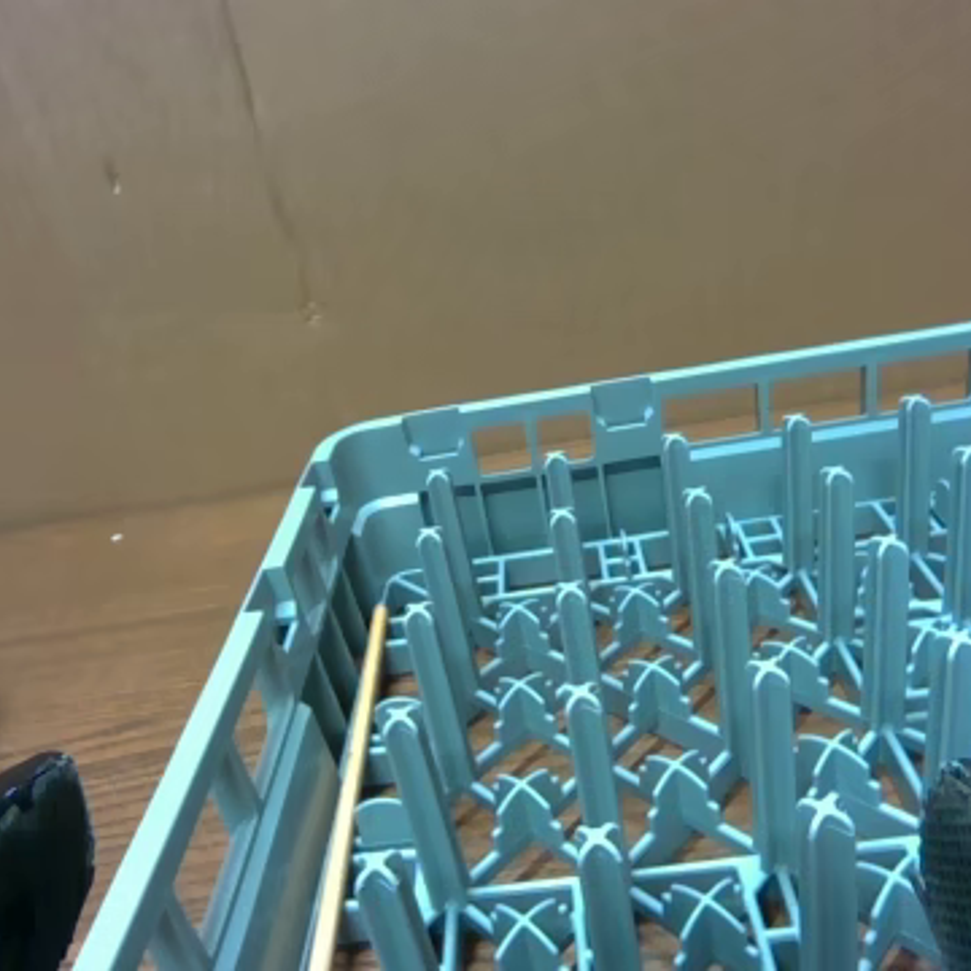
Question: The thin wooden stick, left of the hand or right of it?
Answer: Left

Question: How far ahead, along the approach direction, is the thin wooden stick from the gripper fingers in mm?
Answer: About 143 millimetres

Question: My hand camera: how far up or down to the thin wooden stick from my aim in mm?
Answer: 167 millimetres down

